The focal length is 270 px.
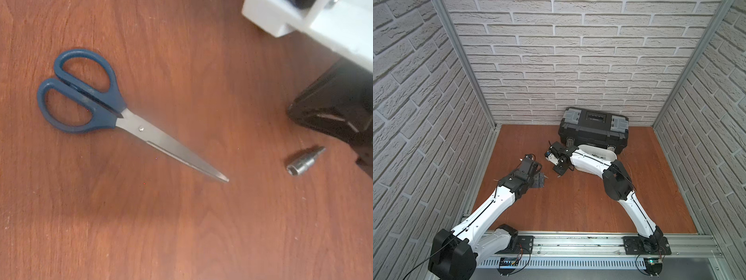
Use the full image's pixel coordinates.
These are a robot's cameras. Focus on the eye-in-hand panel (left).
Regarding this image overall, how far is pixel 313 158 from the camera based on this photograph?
0.236m

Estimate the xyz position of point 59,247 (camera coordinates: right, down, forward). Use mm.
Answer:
(-98, 78, 189)

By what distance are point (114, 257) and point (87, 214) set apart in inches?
1.46

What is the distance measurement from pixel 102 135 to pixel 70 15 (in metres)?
0.109

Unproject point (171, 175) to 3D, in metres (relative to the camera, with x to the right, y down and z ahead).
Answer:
(-0.014, 0.028, 0.217)

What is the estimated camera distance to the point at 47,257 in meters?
0.186

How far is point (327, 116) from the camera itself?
209 millimetres

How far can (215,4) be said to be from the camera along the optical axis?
0.836 ft

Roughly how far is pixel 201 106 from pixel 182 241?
104 mm

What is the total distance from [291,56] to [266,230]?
14.1 cm

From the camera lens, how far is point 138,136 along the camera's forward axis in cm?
21.3

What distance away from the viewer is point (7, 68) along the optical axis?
0.681 ft

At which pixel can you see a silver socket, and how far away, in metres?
[303, 162], 0.234 metres

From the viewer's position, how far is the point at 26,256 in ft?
0.600

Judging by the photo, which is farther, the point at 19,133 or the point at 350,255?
the point at 350,255

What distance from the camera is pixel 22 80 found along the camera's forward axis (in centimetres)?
20.8

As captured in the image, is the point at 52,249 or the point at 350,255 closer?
the point at 52,249
